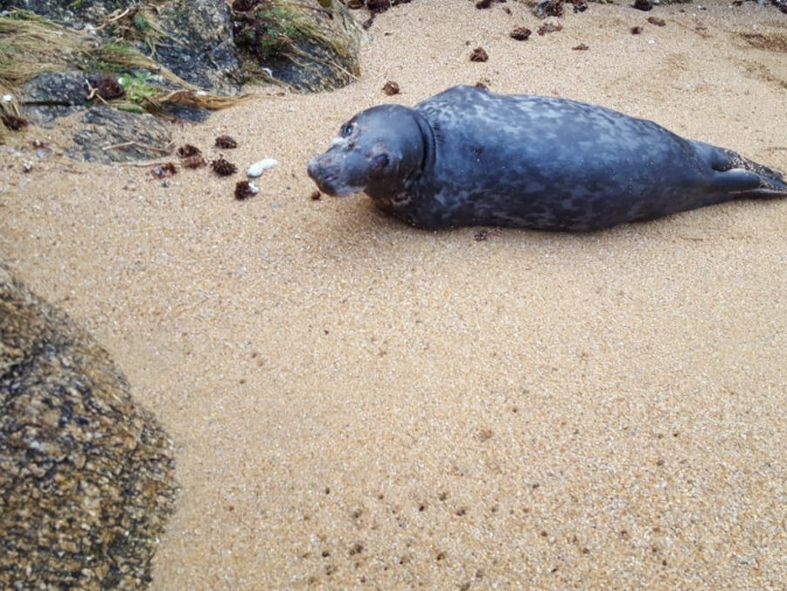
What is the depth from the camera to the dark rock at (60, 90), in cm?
342.8
